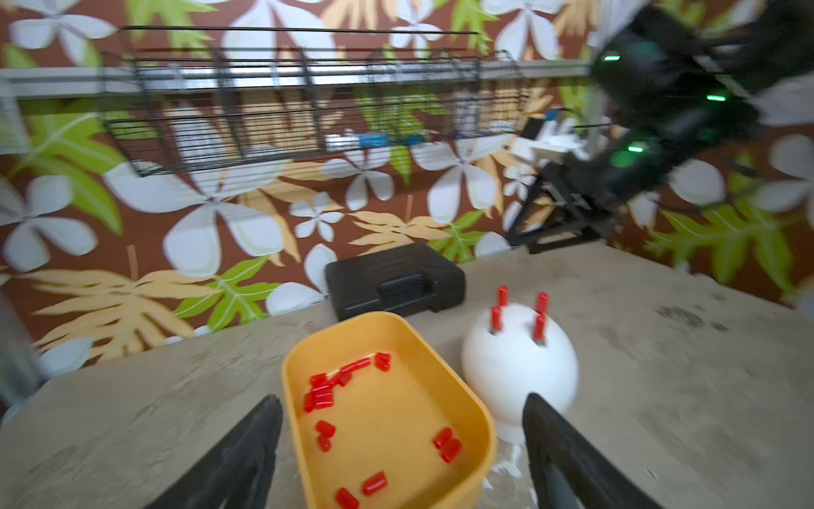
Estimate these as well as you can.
left/right shift for the red sleeve at pixel column 539, row 327 ... 0.127 metres to the right
TCP to the red sleeve at pixel column 539, row 327 along tool axis ... 0.146 metres
